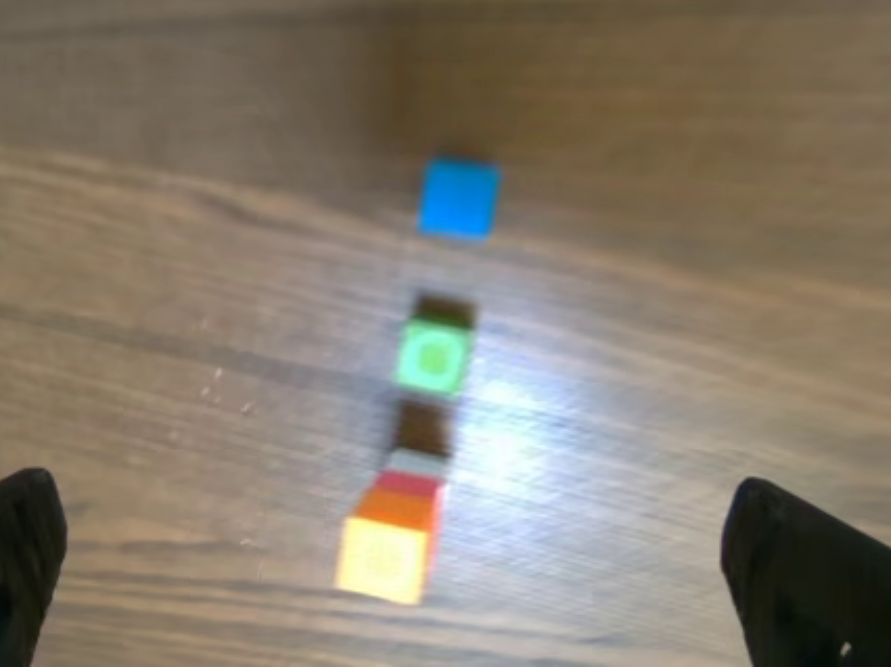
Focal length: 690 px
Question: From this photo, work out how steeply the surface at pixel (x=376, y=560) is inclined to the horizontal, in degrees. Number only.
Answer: 5

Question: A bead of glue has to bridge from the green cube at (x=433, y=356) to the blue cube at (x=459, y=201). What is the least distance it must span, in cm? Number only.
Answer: 3.2

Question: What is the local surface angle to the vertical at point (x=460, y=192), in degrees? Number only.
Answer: 88

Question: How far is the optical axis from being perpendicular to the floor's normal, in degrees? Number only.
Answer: 79

